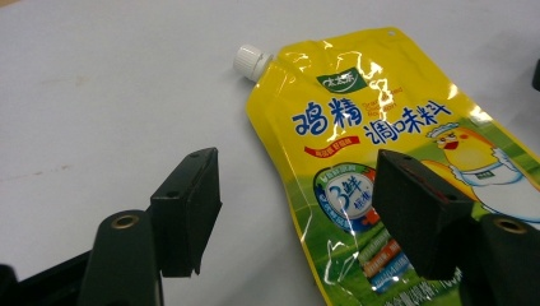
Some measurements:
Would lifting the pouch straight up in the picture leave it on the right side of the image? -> yes
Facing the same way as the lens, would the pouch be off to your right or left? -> right
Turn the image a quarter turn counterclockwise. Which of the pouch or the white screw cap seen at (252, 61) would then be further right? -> the pouch
